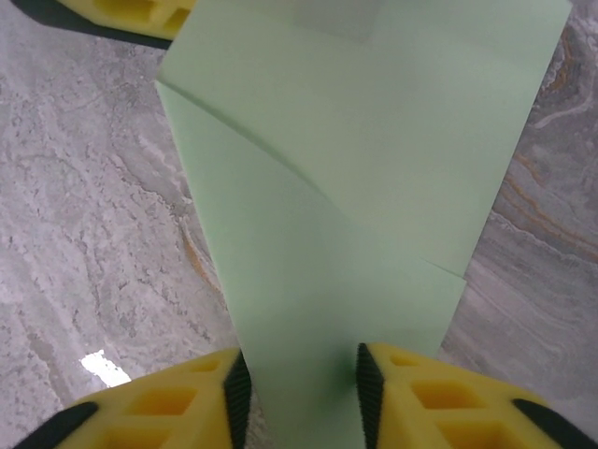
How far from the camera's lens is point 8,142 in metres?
0.13

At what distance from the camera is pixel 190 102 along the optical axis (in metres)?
0.10

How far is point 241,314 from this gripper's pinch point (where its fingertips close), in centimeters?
2.3

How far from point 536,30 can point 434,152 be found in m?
0.06

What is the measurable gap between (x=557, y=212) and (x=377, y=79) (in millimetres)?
69

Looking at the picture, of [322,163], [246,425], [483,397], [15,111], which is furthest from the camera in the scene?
[15,111]

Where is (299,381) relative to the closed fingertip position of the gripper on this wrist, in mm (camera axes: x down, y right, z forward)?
(9, -1, 10)

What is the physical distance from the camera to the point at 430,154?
113mm

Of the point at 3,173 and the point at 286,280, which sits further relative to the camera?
the point at 3,173

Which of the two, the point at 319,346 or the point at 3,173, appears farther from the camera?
the point at 3,173

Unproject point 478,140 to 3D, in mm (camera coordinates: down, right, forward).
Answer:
(-26, 56, 114)

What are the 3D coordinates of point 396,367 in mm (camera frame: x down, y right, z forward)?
(30, 20, 76)

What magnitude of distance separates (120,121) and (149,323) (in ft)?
0.23

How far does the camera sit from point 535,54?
4.67 inches

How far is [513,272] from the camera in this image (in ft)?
0.35

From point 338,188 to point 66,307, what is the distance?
96mm

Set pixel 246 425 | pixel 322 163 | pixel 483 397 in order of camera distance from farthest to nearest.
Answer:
1. pixel 322 163
2. pixel 246 425
3. pixel 483 397

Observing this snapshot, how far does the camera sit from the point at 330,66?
0.379 feet

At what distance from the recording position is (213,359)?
8.2cm

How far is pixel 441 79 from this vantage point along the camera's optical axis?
0.381 ft

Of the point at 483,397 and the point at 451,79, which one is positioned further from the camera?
the point at 451,79

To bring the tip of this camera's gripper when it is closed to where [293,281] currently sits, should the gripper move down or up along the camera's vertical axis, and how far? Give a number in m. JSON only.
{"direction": "up", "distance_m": 0.019}

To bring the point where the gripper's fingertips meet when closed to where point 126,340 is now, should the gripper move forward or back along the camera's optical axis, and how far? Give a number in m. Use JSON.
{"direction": "forward", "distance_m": 0.020}

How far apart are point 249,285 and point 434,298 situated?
54mm

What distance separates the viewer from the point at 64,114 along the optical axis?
132mm

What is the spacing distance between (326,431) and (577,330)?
0.252 feet

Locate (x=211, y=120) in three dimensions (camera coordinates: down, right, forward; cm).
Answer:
(-3.0, -2.6, 10.5)
